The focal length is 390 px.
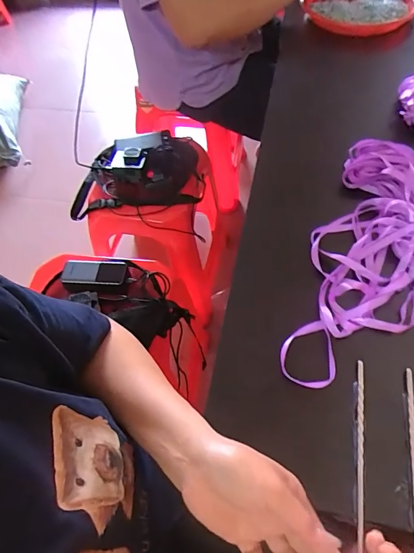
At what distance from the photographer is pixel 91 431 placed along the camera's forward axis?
1.062ft

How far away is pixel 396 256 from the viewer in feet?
1.599

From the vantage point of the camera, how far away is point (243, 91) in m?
1.126

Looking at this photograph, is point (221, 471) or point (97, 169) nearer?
point (221, 471)

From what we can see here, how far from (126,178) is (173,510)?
778 mm

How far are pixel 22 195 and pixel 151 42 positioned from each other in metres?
1.045

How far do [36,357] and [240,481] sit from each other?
0.609 feet

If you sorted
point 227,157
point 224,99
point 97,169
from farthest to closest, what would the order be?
point 227,157 > point 224,99 > point 97,169

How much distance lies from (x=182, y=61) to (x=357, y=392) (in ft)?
3.186

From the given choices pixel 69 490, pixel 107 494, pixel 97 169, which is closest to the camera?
pixel 69 490

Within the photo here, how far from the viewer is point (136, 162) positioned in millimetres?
978

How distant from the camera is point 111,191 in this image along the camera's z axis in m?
1.000

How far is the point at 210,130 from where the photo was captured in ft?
5.111

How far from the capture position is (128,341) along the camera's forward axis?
439mm

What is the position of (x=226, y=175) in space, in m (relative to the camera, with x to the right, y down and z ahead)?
(0.083, -0.420, 1.613)

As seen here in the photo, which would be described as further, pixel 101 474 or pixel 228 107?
pixel 228 107

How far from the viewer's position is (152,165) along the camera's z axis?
1.040 meters

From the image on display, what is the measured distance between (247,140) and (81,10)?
4.244ft

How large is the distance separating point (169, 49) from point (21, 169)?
1.120m

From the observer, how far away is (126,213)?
958mm

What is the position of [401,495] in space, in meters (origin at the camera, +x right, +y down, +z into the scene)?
(0.175, 0.196, 0.349)

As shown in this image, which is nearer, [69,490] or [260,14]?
[69,490]

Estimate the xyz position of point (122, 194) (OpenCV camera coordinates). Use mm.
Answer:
(-221, -214, 1021)
